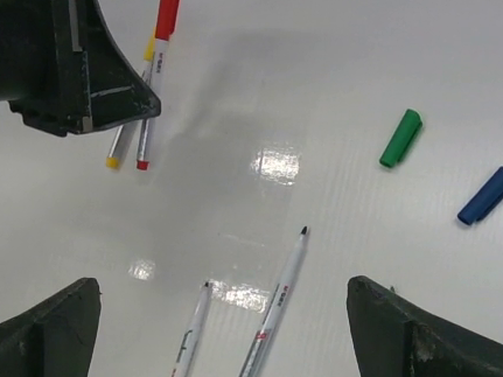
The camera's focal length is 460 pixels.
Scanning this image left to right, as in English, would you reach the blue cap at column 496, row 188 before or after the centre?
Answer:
after
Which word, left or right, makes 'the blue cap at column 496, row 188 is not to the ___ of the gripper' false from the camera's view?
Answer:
right
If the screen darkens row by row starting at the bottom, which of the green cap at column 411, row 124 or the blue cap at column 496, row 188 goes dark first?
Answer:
the blue cap
